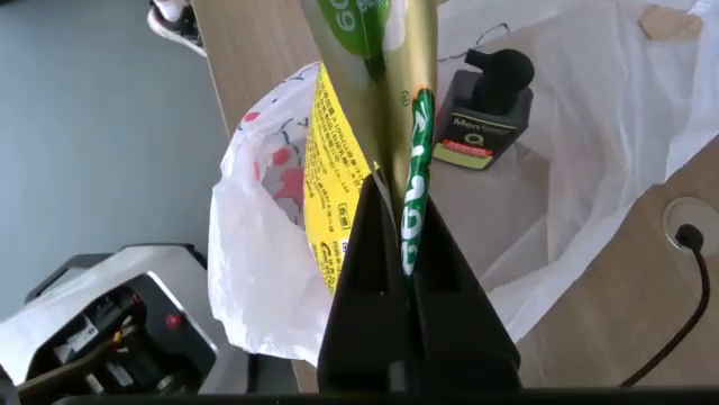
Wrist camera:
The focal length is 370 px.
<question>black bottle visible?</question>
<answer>Yep.</answer>
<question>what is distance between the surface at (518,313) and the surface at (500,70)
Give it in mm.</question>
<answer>Roughly 184 mm.</answer>
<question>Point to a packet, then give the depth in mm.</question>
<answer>(337,169), 134 mm</answer>
